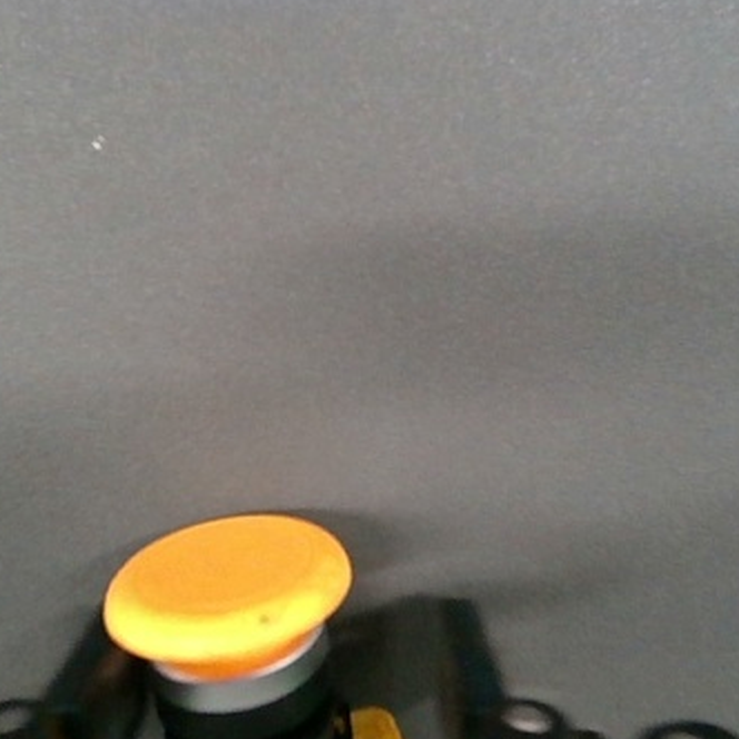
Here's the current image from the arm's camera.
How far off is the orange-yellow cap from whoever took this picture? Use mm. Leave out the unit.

136

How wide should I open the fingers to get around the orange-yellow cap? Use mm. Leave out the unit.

39

